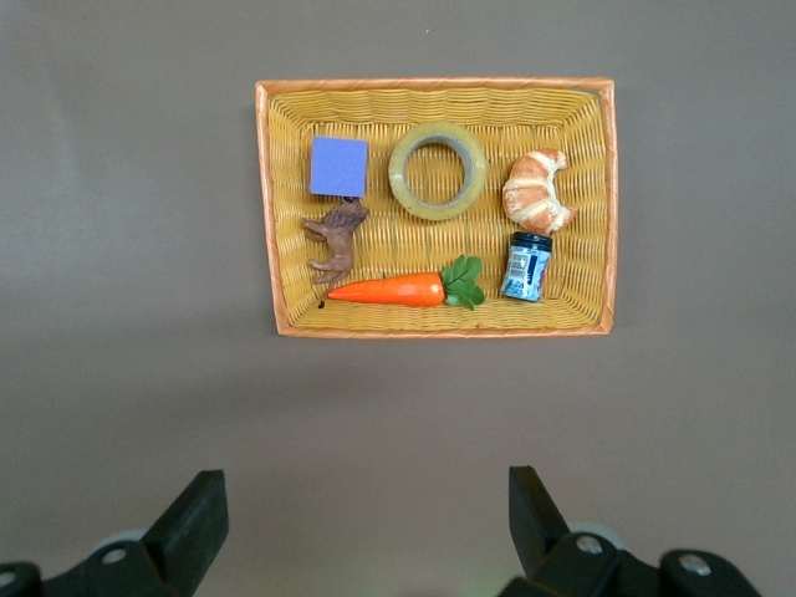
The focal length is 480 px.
Operator: Which way in the onboard image, up or down, gets the tool pointing at the purple cube at (x=338, y=167)?
a. down b. up
Robot: b. up
Operator: Is the purple cube at (x=338, y=167) still farther away than 0.67 meters along the line the tool tip is pointing?
a. Yes b. No
Robot: b. No
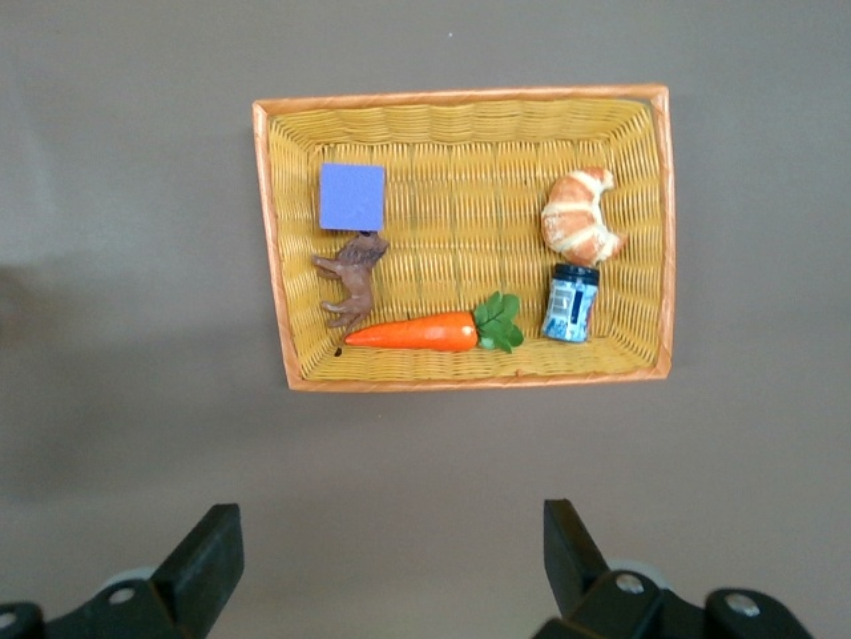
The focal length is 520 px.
Operator: Which way in the onboard image, up or down, gets the tool pointing at the basket at (x=471, y=160)?
a. down b. up
Robot: b. up
Operator: Is the basket at (x=471, y=160) still farther away than 1 meter along the line the tool tip is pointing?
a. No b. Yes
Robot: a. No
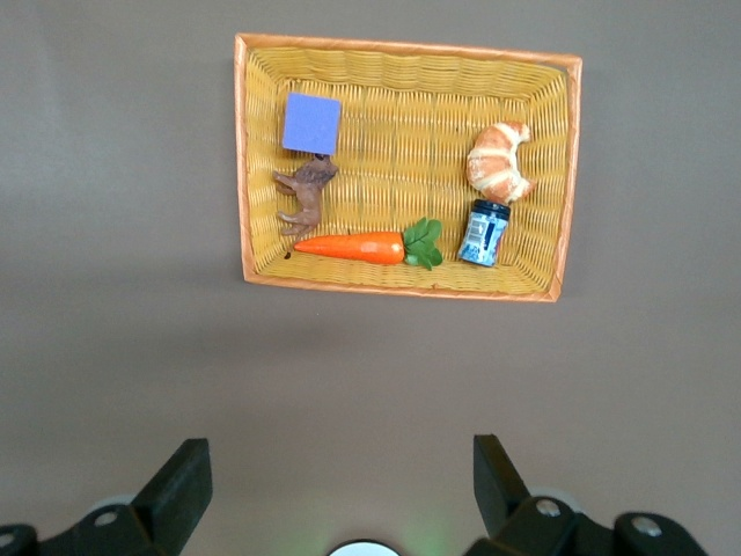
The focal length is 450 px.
Operator: Which way in the onboard image, up or down, gets the tool pointing at the purple cube at (x=313, y=116)?
a. up b. down
Robot: a. up
Operator: Is the purple cube at (x=313, y=116) still farther away than 0.6 meters along the line the tool tip is pointing?
a. Yes b. No
Robot: b. No
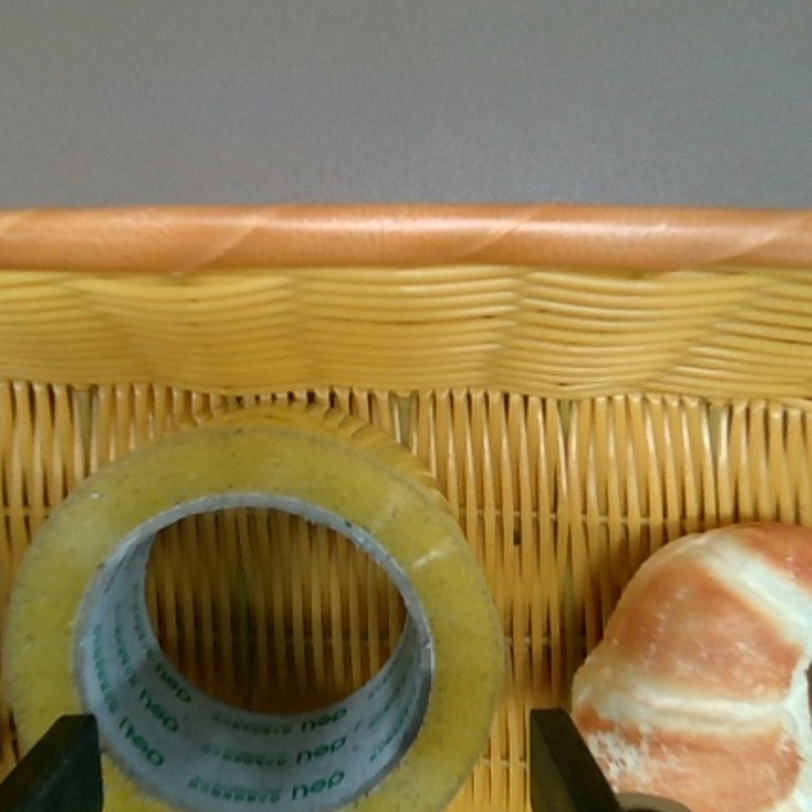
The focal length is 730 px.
Operator: Which way in the onboard image, up or down, gets the tool pointing at the tape at (x=229, y=794)?
a. down b. up
Robot: a. down
Operator: Is the basket at (x=614, y=382) still farther away than 0.02 meters along the line the tool tip is pointing?
a. Yes b. No
Robot: a. Yes
